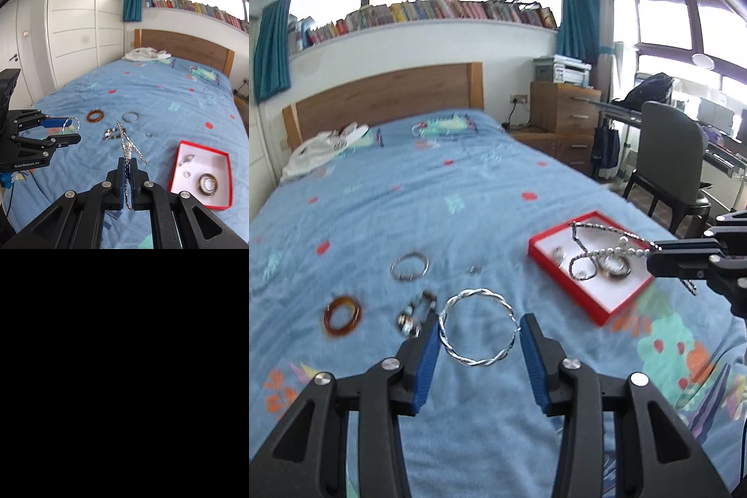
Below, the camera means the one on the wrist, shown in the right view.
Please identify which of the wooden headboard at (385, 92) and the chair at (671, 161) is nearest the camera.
the chair
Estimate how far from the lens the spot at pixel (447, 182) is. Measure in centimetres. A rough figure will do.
around 70 cm
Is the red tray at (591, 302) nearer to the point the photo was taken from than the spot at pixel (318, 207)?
yes
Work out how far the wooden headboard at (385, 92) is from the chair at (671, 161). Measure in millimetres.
around 1828 mm
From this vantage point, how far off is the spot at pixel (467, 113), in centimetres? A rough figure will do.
around 136 cm
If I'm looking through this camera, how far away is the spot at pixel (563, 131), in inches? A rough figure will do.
around 66 in
